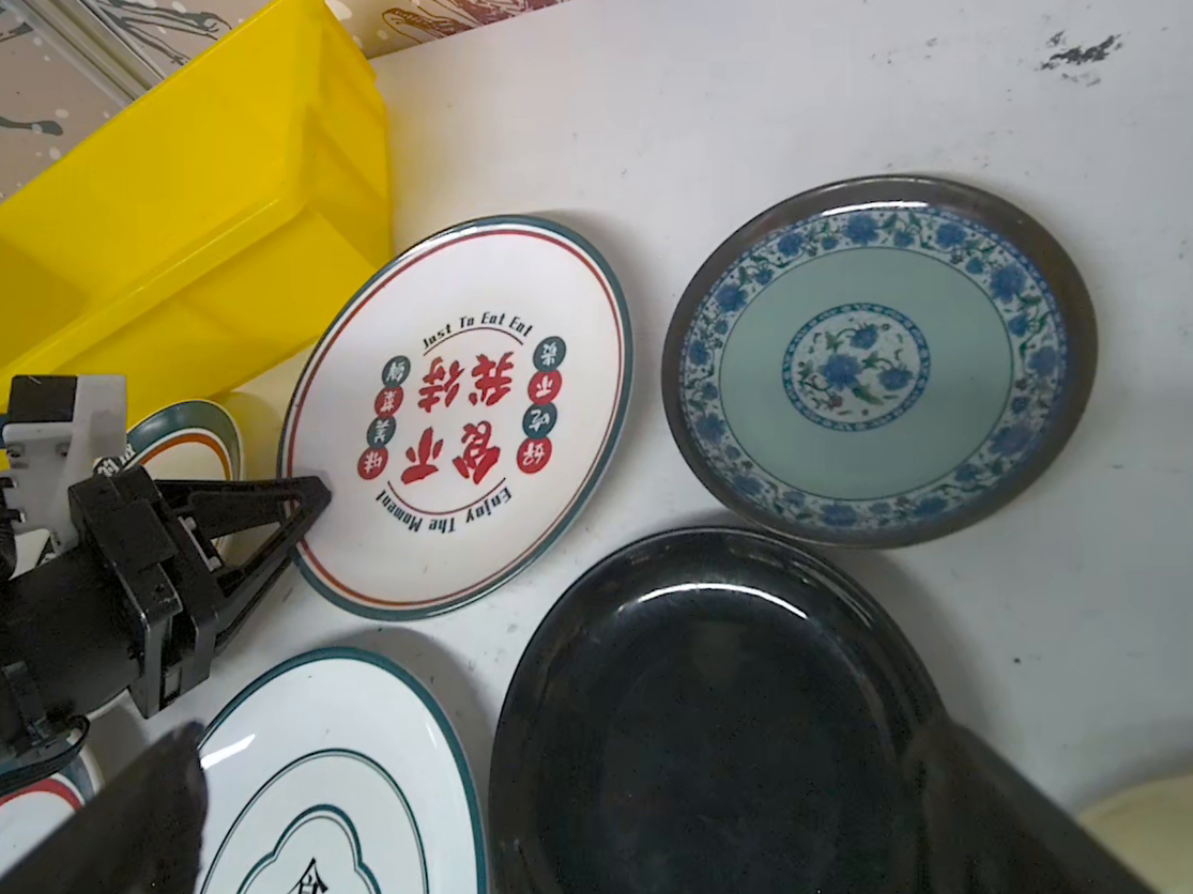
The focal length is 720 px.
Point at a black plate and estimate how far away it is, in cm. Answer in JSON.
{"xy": [703, 808], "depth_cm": 23.1}
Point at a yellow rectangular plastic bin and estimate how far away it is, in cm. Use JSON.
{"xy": [261, 136], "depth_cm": 58.9}
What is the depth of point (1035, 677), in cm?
21.2
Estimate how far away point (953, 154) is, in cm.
31.3
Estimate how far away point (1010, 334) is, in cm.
25.8
